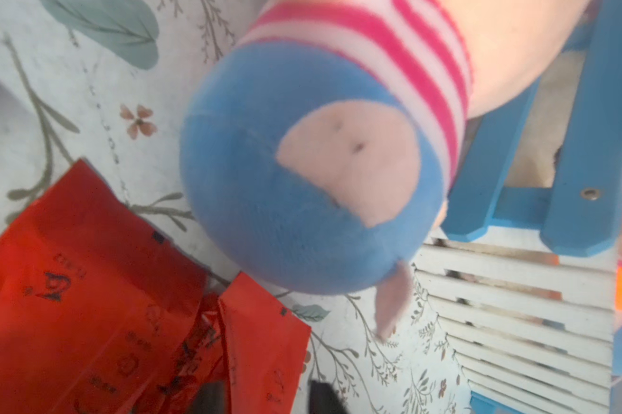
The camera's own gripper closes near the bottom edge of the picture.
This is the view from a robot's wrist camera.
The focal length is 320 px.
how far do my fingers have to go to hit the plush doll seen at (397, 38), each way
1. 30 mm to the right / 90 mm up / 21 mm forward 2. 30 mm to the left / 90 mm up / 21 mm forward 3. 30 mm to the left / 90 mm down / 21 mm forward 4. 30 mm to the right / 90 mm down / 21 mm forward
1
